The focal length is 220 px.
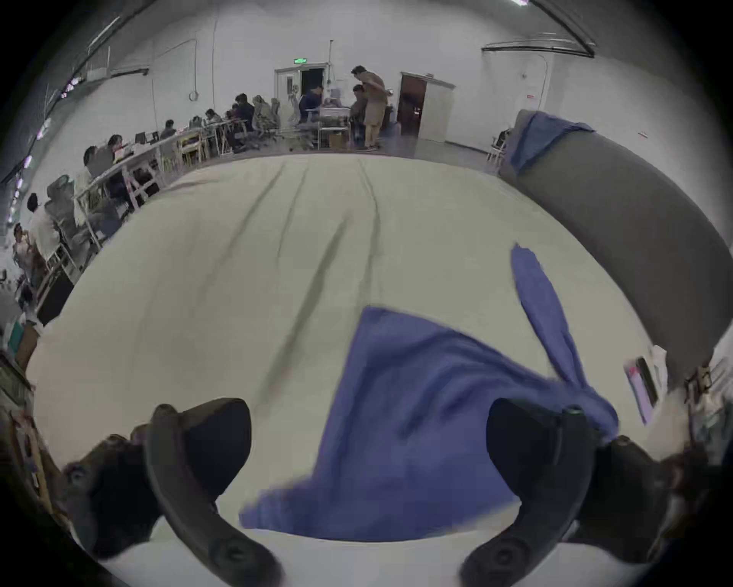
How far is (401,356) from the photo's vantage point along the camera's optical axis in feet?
0.870

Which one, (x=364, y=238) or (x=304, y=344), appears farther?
(x=364, y=238)

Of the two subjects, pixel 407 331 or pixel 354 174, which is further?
pixel 354 174

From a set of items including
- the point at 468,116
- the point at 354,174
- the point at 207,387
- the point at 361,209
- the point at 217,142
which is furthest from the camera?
the point at 468,116

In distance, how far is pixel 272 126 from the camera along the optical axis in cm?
372.7

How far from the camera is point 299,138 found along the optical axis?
3.364 m

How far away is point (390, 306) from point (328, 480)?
24.4 centimetres

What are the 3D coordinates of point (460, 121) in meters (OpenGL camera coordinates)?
(3.037, 5.584, -5.160)

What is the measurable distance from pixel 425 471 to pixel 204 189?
1019 millimetres

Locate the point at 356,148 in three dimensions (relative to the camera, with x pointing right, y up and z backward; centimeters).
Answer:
(-19.4, 262.2, -335.4)

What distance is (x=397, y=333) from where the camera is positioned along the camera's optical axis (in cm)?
28.7

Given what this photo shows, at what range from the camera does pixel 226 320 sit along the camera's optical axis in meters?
0.280

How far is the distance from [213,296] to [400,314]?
0.307 metres

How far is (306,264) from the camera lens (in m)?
0.373

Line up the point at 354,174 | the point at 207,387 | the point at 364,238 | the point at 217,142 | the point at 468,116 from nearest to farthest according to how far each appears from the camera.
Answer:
the point at 207,387
the point at 364,238
the point at 354,174
the point at 217,142
the point at 468,116

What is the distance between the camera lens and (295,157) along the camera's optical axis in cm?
91.9

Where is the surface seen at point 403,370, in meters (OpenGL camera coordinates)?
(0.045, -0.093, -0.253)

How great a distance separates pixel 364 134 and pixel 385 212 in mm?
3916

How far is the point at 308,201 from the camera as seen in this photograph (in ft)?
1.798

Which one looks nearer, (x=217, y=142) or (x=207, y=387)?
(x=207, y=387)

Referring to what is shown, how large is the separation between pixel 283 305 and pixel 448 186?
78.0cm

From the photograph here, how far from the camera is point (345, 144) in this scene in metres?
3.110

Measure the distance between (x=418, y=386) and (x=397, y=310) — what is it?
0.391 feet
